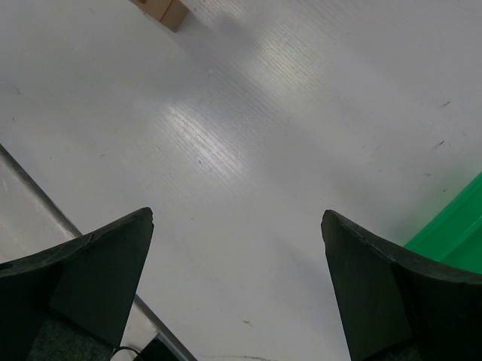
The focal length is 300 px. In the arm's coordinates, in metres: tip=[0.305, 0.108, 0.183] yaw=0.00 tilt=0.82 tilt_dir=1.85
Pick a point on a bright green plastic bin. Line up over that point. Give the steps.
Bright green plastic bin: pixel (450, 240)
Where the gripper would land: (290, 181)
Offset right in the image ≈ 0.138 m
Offset up in the image ≈ -0.041 m
Image right, in the arm's axes = (cos(yaw), sin(yaw)) = (cos(0.00), sin(0.00)) = (1.000, 0.000)
Image up, in the arm's axes = (-sin(yaw), cos(yaw)) = (0.000, 1.000)
Move = offset right × image right + offset up × image up = 0.138 × (1.000, 0.000) + (-0.041) × (0.000, 1.000) = (0.138, -0.041) m
Goal = tip + move = (0.305, 0.108) + (0.138, -0.041) = (0.443, 0.067) m
Distance to move = √(0.138² + (-0.041)²) = 0.144 m
Lined up before moving (within 0.02 m)? 0.144 ≥ 0.02, so no
